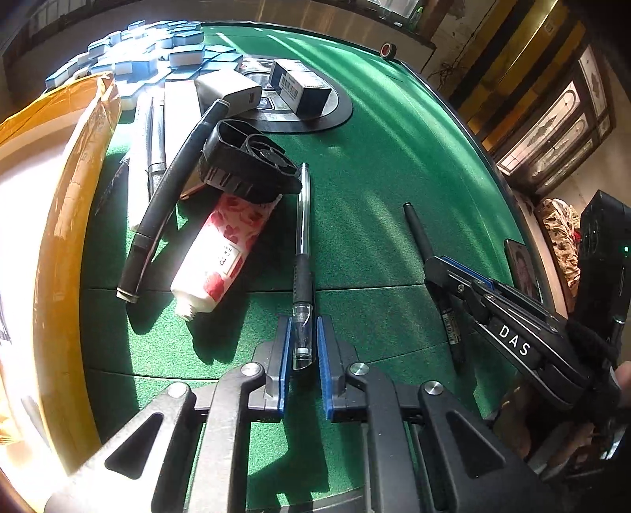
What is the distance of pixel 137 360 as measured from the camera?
3.91 inches

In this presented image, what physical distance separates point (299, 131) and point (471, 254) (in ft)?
0.686

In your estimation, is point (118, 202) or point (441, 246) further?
point (441, 246)

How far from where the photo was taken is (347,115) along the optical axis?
0.802 feet

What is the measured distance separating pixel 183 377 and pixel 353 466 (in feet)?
0.362

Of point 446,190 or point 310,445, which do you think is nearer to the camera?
point 310,445

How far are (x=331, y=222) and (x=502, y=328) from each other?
12.9 centimetres

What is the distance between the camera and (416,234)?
18.4 centimetres

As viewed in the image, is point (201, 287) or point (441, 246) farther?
point (441, 246)

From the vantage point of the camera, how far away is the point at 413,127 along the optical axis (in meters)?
0.289

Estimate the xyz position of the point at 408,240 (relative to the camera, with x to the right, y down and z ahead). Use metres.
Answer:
(0.085, -0.015, 0.185)

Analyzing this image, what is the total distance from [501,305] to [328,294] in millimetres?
102

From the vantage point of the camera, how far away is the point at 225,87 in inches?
6.71

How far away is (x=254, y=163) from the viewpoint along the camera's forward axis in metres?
0.116

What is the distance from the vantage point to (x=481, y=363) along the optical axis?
0.511 ft

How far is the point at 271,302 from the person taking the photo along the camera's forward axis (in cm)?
13.5

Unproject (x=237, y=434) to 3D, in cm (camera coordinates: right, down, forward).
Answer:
(-1.7, 4.4, 4.8)

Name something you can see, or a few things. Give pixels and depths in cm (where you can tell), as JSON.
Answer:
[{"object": "rose-print tube", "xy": [225, 245], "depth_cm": 12.4}, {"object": "clear-barrelled pen", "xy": [303, 221]}, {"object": "black box", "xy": [304, 85], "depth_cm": 18.8}, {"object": "white charger", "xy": [233, 93], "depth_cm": 16.9}, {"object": "long black marker", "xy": [166, 197], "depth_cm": 11.7}, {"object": "green felt table", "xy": [394, 166], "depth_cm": 22.4}]
